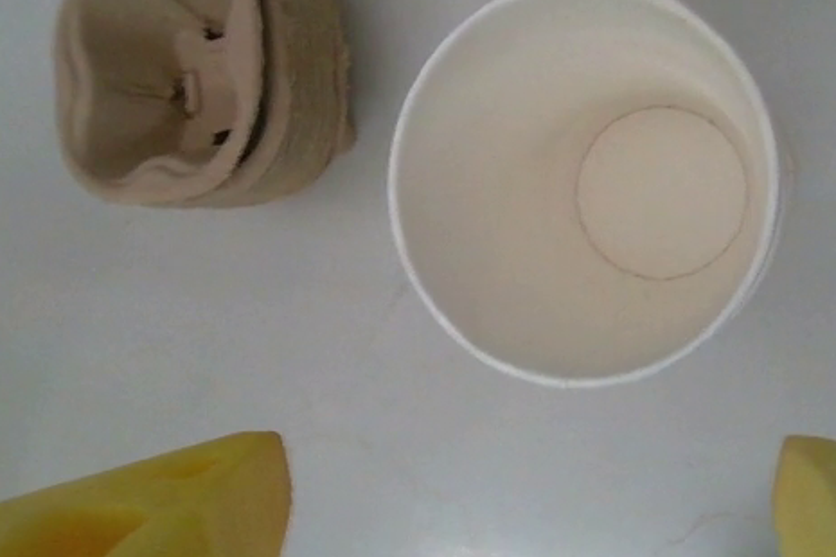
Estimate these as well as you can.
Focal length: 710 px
To shove the brown pulp cup carrier toward the middle of the image, which side of it do you press on, right or left? Left.
Which border of the frame, right or left, lies nearest the brown pulp cup carrier? Left.
